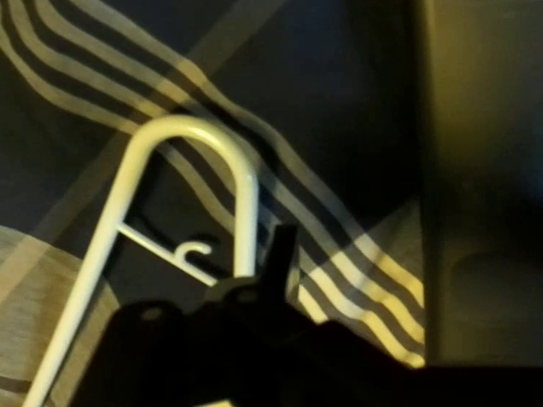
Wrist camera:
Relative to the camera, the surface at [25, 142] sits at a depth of 8 inches.
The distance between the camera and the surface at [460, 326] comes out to 7 inches.
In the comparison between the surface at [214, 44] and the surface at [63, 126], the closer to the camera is the surface at [214, 44].
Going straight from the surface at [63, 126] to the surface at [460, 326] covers 6 inches.
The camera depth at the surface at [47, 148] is 7 inches.
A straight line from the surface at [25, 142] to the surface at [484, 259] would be 6 inches long.
